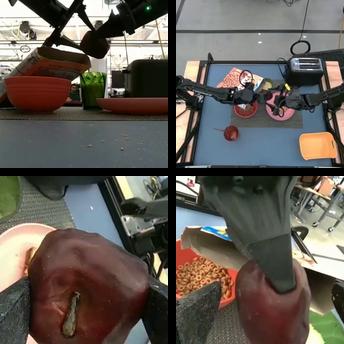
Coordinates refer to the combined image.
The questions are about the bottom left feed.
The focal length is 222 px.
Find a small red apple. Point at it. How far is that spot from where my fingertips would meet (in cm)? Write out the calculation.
Where the fingertips would meet: at (85, 287), depth ≈ 11.0 cm
Small red apple: at (87, 299), depth ≈ 9.0 cm
Forward = object depth − fingertip depth = 9.0 − 11.0 = -2.0 cm
Right of the fingertips ≈ -0.1 cm
Down from the fingertips ≈ 0.1 cm
Straight-line distance = √(forward² + right² + down²) = √((-2.0)² + (-0.1)² + 0.1²) = 2.0 cm
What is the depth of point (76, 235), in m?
0.097
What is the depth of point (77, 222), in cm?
42.7
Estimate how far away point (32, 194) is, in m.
0.365
